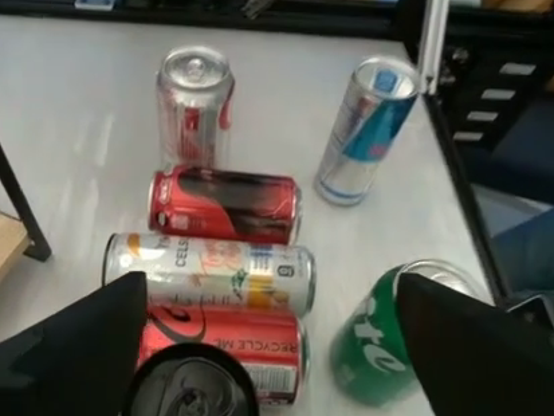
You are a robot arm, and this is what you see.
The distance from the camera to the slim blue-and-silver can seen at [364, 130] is 14 inches.
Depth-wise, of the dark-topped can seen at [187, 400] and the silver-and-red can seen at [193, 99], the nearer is the dark-topped can.
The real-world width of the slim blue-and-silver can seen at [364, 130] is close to 2 inches.
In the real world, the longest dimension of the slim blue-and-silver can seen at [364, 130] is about 5 inches.
